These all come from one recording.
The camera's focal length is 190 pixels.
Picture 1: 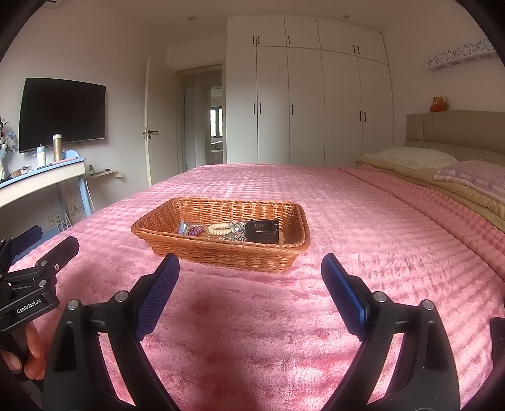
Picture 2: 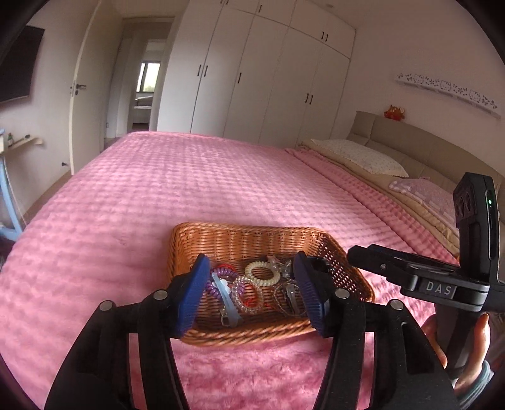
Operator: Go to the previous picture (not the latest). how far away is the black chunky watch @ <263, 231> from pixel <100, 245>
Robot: 34.7 cm
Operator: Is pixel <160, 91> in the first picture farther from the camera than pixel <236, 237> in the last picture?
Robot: Yes
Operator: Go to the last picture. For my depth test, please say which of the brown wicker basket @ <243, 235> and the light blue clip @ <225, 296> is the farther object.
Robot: The brown wicker basket
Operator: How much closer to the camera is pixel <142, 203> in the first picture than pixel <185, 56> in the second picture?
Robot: 76.5 cm
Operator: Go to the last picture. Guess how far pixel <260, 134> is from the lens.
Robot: 206.6 cm
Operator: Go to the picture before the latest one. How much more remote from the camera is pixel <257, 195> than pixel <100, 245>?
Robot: 33.4 cm
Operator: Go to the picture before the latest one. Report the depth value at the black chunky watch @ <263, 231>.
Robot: 35.0 cm
